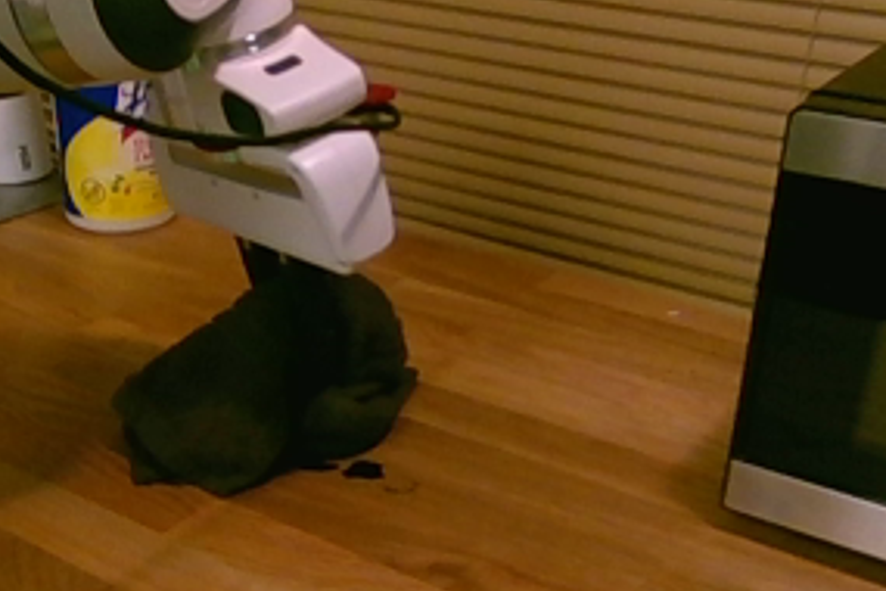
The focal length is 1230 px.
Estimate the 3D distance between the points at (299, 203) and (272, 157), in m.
0.031
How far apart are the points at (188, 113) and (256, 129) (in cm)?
5.3
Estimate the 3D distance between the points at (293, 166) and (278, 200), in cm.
4.9
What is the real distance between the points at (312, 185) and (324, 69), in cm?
6.1
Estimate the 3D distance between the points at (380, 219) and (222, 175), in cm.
11.7
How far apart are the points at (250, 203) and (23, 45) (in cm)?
17.4
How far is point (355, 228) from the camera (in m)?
0.643
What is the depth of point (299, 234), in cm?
67.4
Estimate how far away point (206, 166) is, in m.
0.729
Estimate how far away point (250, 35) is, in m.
0.636
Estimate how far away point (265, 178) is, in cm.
67.9
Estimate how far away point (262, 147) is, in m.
0.640
